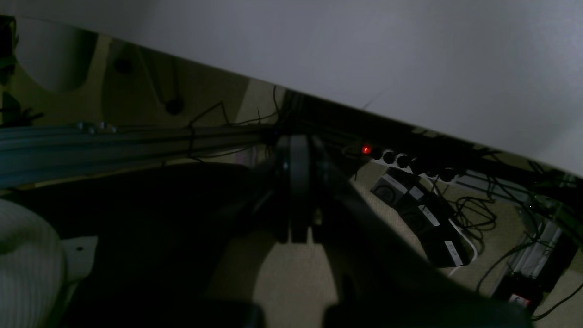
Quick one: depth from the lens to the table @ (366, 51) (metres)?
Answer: Approximately 0.153 metres
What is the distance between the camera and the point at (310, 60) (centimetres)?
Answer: Approximately 17.0 centimetres
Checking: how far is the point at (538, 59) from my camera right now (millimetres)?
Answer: Approximately 117 millimetres
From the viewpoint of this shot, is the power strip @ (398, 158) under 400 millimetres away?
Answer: No
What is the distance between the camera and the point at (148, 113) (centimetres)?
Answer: Approximately 123.8 centimetres
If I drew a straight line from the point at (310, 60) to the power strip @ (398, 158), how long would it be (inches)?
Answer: Approximately 25.4 inches
